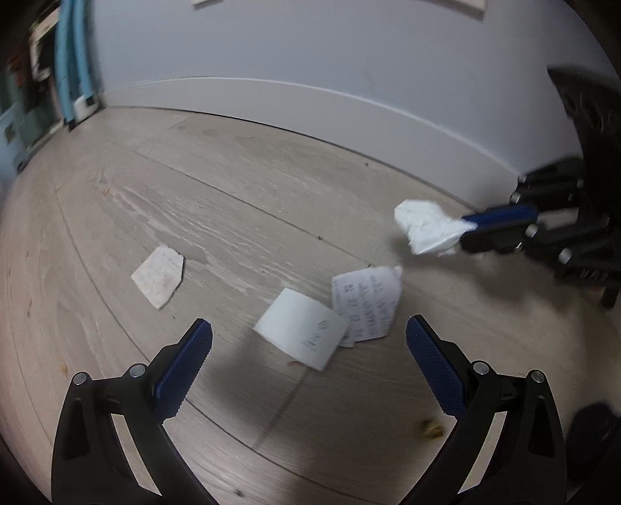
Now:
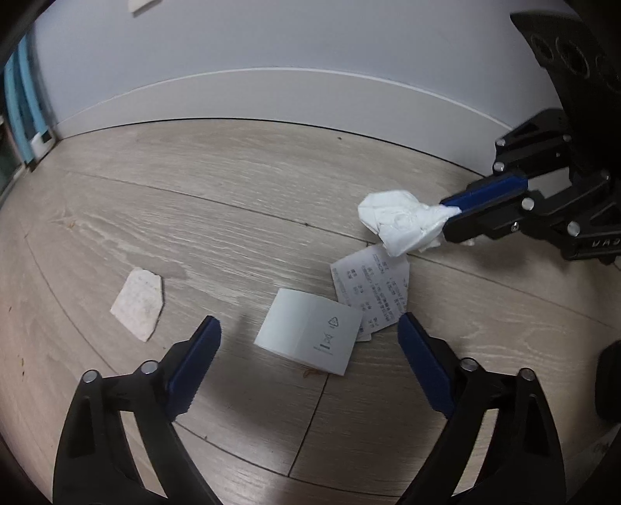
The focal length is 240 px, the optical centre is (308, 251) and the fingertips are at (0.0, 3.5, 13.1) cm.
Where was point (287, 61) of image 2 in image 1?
[330, 84]
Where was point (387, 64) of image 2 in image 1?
[419, 103]
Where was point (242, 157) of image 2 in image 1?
[274, 166]
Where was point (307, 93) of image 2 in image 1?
[343, 117]
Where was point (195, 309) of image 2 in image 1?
[208, 290]
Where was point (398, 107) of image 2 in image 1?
[423, 144]
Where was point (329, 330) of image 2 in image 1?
[318, 330]
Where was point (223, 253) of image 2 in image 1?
[242, 249]
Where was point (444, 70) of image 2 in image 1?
[471, 115]
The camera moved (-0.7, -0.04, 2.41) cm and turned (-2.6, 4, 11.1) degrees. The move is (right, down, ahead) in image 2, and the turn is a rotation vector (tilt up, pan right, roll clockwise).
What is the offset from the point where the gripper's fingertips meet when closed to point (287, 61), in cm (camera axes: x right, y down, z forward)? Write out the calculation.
Same point in image 1: (330, 84)
Lens distortion: too large to triangulate
Estimated depth ~ 19.4 cm
Right of the camera ~ -2.2 cm
Down from the camera ~ -20.2 cm
Offset = (right, down, depth) - fingertips = (-2.2, -20.2, 19.4) - (0.0, 3.5, 13.1) = (-2.2, -23.7, 6.3) cm
Would the fingertips close on that exact spot? no
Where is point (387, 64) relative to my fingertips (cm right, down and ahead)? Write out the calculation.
Same point in image 1: (419, 103)
Lens distortion: too large to triangulate
Estimated depth ~ 16.7 cm
Right of the camera ~ 7.5 cm
Down from the camera ~ -17.8 cm
Offset = (right, down, depth) - fingertips = (7.5, -17.8, 16.7) - (0.0, 3.5, 13.1) = (7.5, -21.3, 3.6) cm
Would the fingertips close on that exact spot? no
